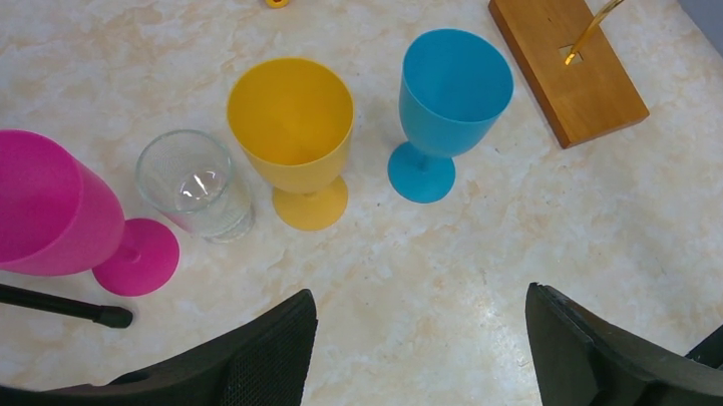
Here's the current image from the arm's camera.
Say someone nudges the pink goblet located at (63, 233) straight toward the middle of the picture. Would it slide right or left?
right
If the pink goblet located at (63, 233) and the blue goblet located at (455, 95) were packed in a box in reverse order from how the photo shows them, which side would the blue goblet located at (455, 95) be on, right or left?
left
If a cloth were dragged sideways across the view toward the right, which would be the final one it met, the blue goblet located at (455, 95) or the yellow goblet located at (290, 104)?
the blue goblet
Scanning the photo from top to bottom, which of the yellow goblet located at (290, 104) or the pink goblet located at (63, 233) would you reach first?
the yellow goblet
